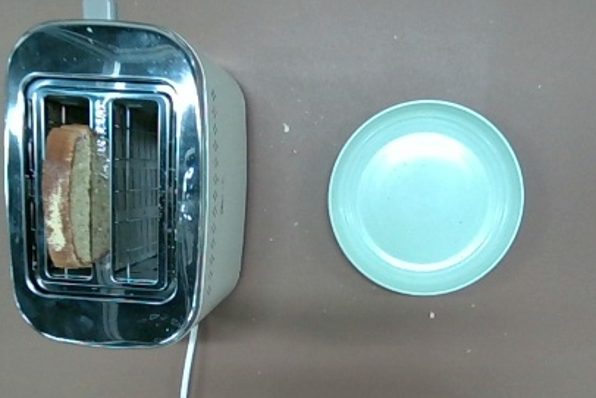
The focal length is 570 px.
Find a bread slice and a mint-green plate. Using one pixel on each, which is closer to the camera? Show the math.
Bread slice: pixel (77, 225), depth ≈ 40.2 cm
Mint-green plate: pixel (426, 181), depth ≈ 59.4 cm
Comparison: 40.2 < 59.4
Closer to the camera: bread slice
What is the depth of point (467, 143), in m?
0.582
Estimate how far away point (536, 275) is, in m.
0.614
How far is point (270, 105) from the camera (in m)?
0.593
